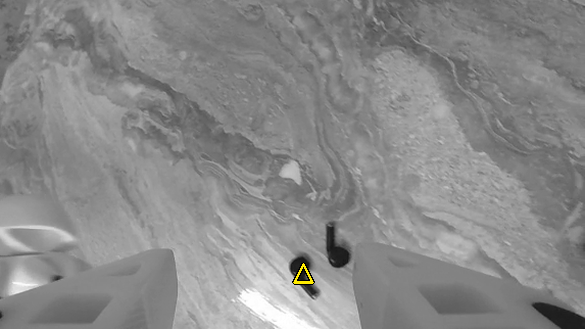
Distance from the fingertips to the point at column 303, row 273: 242 millimeters.
